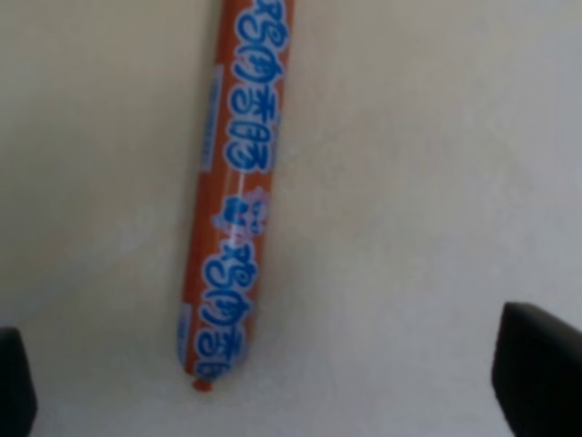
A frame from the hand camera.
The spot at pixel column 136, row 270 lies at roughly 0.238 meters from the camera.
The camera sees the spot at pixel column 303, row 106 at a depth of 0.236 meters.
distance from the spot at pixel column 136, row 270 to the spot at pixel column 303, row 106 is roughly 0.099 meters
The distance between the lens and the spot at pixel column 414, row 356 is 0.229 meters.
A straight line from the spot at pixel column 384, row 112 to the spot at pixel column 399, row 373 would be 0.108 meters long.
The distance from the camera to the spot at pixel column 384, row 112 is 0.233 meters.
